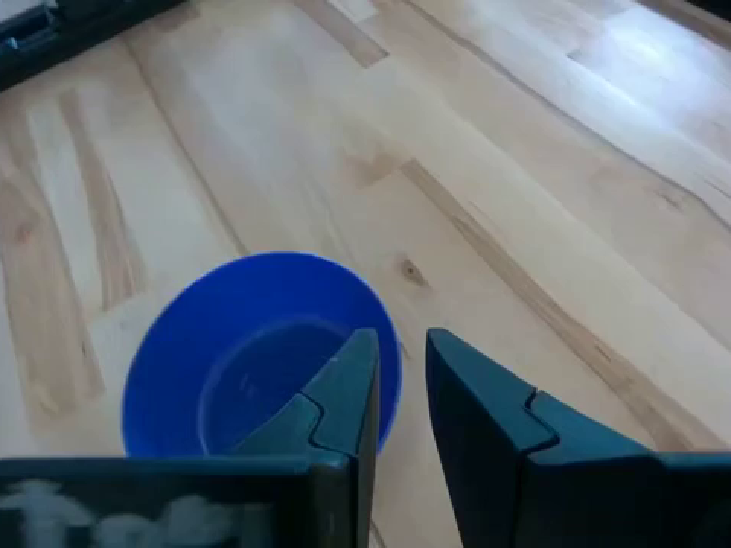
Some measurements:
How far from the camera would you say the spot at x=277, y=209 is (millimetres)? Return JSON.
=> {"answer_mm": 306}
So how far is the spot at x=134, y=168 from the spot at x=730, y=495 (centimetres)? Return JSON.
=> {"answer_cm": 37.8}
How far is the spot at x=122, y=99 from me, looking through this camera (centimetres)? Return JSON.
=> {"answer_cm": 39.4}
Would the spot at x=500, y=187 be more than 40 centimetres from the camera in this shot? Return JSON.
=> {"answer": false}
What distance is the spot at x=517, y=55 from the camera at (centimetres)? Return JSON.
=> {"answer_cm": 34.1}
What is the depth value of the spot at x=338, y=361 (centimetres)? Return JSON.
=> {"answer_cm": 8.8}
